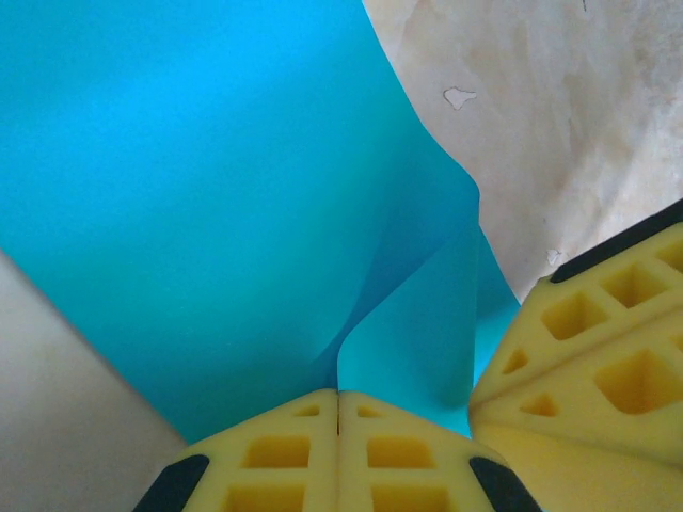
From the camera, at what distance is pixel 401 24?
11.8 cm

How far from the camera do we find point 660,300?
7.2 cm

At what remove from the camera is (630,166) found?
0.686ft

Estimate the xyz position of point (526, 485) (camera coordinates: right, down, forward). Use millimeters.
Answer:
(36, 42, 77)

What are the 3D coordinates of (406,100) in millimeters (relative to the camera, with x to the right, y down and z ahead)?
(20, -44, 117)

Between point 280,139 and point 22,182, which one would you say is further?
point 280,139

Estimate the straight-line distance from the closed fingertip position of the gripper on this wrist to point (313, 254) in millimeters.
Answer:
36

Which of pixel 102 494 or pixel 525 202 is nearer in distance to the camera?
pixel 102 494

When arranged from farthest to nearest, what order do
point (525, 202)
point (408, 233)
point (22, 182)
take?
point (525, 202), point (408, 233), point (22, 182)

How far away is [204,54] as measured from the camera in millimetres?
84

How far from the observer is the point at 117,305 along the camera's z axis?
72mm

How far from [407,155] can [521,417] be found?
0.072 m

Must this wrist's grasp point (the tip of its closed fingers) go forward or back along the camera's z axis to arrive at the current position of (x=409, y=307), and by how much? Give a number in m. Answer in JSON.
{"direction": "forward", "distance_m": 0.018}

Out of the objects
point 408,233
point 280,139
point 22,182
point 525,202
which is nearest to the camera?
point 22,182

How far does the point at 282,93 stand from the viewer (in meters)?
0.094

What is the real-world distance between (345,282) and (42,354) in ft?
0.199

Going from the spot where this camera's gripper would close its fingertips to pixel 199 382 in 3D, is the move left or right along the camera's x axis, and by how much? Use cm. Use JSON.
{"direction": "left", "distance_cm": 2.6}

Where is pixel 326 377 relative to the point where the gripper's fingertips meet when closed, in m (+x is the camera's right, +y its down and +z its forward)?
(-0.003, -0.008, 0.002)

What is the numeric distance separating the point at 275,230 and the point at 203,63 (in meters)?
0.036

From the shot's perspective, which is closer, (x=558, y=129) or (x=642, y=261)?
(x=642, y=261)

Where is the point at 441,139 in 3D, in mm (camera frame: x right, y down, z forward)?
(32, -36, 125)

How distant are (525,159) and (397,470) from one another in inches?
5.05

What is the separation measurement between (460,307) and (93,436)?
0.312ft

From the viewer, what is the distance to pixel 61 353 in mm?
67

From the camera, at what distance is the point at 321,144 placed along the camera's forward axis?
0.098 meters

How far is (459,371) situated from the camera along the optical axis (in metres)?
0.120

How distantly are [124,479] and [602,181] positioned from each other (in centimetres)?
21.1
